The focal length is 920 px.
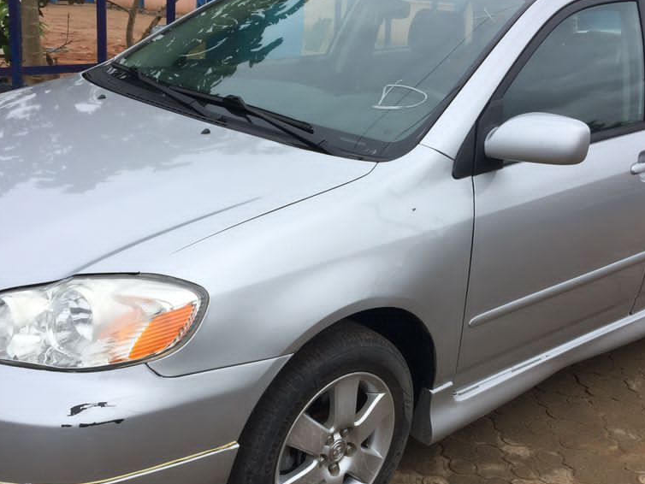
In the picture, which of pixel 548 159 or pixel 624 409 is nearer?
pixel 548 159

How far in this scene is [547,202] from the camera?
9.59ft

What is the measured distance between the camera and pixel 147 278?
2095 mm

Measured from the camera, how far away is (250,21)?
136 inches

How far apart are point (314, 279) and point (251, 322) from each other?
22cm

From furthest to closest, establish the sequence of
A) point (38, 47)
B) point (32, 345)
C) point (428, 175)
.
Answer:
point (38, 47), point (428, 175), point (32, 345)

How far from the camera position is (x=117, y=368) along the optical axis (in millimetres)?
2011

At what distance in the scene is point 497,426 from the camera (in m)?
3.47

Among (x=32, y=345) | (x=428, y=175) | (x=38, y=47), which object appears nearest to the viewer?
(x=32, y=345)

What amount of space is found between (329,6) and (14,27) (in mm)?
1996

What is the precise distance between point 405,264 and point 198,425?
29.2 inches

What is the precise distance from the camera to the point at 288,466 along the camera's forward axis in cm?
244

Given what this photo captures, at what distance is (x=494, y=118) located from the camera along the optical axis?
9.13 feet

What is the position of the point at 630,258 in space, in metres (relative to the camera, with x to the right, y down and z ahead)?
(1.14, 0.06, 3.39)

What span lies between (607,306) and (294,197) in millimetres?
1584

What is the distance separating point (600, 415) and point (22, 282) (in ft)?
8.03

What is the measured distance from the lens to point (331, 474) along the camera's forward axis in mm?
2554

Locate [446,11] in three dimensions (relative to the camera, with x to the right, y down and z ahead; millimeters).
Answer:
(415, -773, 3108)

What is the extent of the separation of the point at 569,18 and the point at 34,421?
7.23ft

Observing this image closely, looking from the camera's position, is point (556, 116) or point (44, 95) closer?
point (556, 116)

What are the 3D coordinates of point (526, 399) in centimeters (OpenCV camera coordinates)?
(83, 64, 369)

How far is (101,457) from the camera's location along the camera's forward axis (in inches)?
77.4

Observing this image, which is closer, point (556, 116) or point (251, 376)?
point (251, 376)
